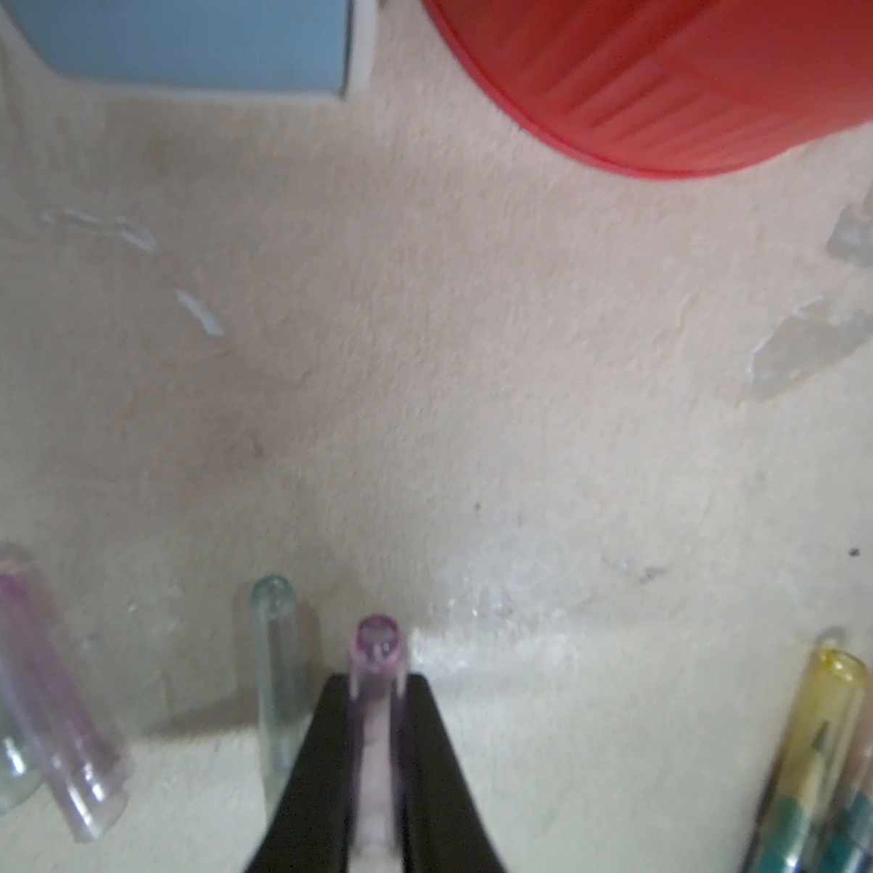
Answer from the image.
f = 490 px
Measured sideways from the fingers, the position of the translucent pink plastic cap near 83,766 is 5.7cm to the left.
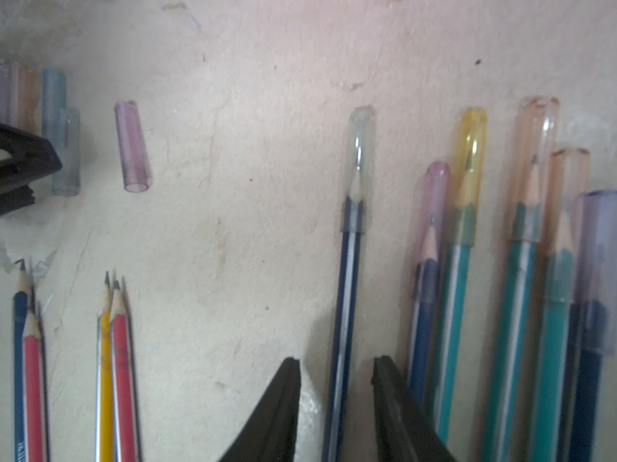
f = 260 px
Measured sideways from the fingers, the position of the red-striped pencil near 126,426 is 9.5cm to the left.
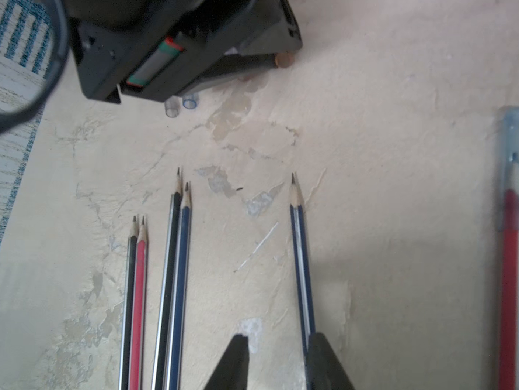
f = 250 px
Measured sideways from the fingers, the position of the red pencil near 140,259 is 10.2cm to the left.
